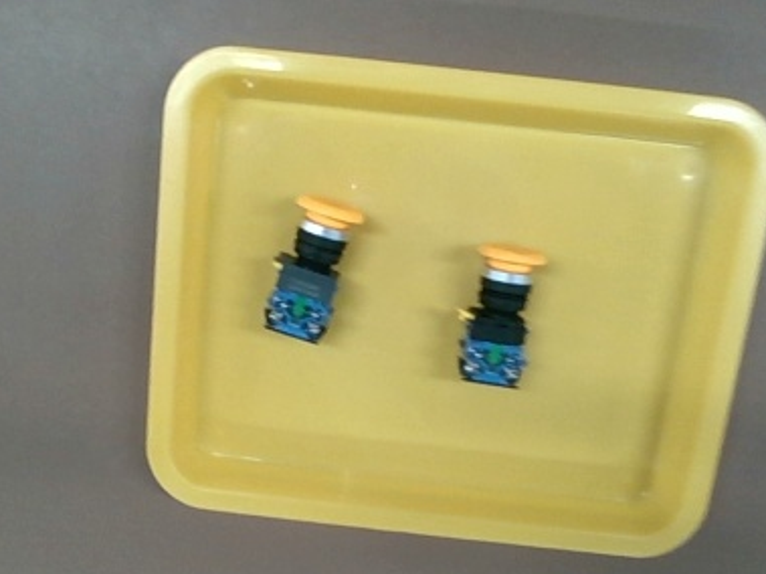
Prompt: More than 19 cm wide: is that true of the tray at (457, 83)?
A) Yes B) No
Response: A

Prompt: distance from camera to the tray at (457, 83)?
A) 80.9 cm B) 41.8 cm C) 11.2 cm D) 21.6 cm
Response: B

